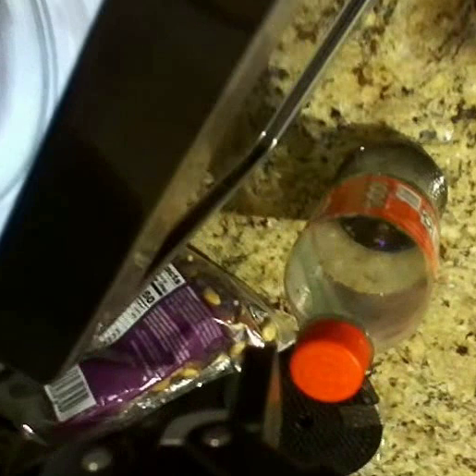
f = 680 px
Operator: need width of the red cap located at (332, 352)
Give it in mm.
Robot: around 28 mm
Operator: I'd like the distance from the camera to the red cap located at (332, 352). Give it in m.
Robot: around 0.258 m
